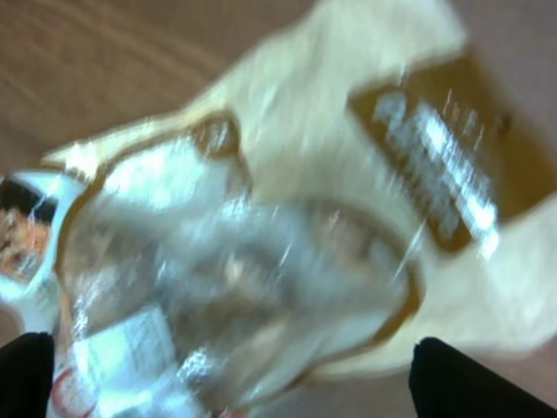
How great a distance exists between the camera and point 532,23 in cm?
18.2

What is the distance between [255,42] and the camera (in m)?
0.191

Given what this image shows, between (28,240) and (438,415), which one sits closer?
(438,415)

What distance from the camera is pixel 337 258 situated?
0.609ft

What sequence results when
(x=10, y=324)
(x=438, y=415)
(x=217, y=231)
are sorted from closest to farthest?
(x=438, y=415)
(x=217, y=231)
(x=10, y=324)

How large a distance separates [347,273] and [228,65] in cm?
10.4

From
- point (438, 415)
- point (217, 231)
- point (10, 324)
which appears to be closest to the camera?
point (438, 415)

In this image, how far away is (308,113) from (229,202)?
0.158ft

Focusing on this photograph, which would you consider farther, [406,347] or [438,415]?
[406,347]

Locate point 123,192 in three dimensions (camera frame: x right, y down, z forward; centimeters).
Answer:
(-6.6, -0.7, 17.9)

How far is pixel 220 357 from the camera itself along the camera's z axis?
180 millimetres

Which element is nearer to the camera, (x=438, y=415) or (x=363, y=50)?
(x=438, y=415)

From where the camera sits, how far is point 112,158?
0.605 feet

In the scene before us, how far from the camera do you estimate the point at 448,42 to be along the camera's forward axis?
184mm

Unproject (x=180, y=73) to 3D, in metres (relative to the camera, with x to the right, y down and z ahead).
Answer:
(-0.045, -0.062, 0.194)

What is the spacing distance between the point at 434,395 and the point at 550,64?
0.500 feet

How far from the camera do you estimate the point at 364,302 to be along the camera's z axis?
7.26 inches

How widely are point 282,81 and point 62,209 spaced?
109 mm

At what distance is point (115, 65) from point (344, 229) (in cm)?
12.9

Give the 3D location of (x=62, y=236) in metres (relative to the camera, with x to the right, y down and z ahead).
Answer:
(-0.094, 0.012, 0.181)

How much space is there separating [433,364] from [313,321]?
9.8 cm

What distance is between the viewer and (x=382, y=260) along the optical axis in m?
0.185

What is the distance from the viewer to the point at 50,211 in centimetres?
18.3
